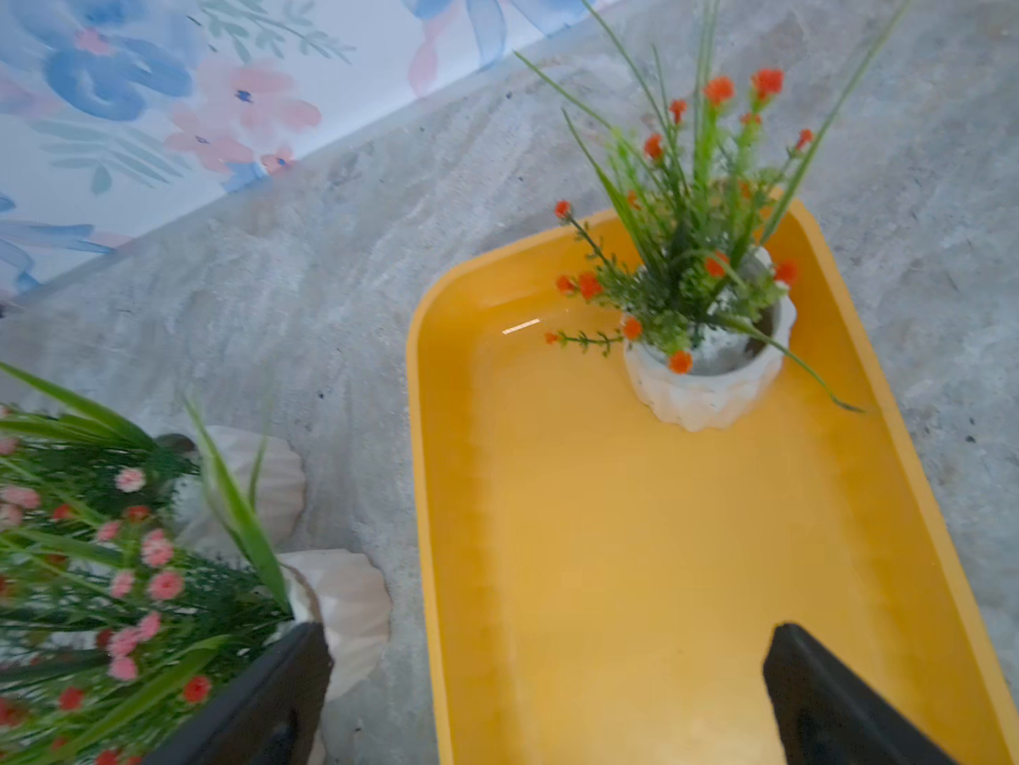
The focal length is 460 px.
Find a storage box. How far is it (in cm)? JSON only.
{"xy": [566, 579], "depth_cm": 30.0}
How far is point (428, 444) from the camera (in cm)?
28.0
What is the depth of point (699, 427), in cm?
29.6
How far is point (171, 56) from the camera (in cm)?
36.4
